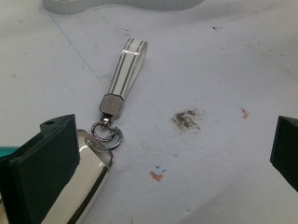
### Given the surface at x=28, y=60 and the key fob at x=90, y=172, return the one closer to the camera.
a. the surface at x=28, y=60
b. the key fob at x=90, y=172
b

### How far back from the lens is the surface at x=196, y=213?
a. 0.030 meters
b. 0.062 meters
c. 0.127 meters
c

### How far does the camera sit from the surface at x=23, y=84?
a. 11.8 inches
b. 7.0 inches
b

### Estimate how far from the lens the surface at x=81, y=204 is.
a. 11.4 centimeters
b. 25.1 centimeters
a

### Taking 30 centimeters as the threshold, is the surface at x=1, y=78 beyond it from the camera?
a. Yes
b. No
b

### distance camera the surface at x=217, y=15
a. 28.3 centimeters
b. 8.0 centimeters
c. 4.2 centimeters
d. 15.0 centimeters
a

